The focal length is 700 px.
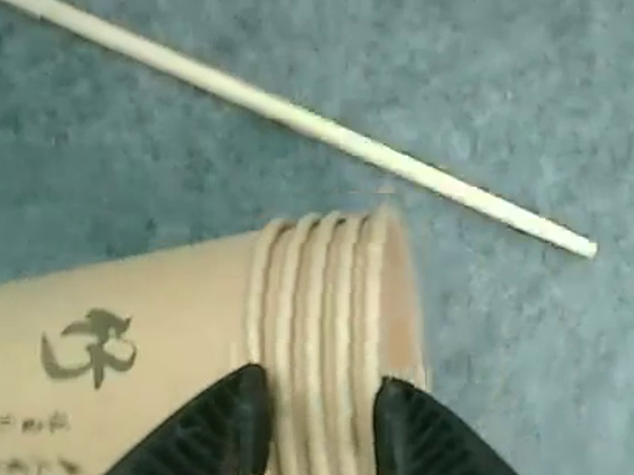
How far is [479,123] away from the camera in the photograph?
7.43 inches

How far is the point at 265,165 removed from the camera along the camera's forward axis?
7.58 inches

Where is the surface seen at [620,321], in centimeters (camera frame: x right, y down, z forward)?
(8.7, 2.4, 19.7)

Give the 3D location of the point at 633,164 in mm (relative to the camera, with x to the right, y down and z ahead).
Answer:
(87, -20, 189)

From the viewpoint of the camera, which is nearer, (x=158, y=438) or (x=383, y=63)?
(x=158, y=438)

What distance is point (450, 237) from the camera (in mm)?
194

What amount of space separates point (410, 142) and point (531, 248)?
0.149 feet

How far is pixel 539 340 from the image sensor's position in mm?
198

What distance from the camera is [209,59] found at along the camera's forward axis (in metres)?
0.189

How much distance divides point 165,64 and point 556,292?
12.3cm

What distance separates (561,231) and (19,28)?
0.502 feet

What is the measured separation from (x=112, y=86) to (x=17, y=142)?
3.0cm

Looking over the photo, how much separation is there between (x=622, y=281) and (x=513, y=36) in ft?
0.245

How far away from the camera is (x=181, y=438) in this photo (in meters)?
0.108

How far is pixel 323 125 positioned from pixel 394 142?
20mm

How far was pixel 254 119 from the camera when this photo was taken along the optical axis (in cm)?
19.1

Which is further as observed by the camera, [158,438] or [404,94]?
[404,94]

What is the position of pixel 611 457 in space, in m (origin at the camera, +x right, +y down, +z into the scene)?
(0.088, 0.066, 0.203)

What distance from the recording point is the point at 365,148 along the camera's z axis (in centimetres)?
18.9

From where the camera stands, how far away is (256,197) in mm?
194

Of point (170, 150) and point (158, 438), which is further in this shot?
point (170, 150)
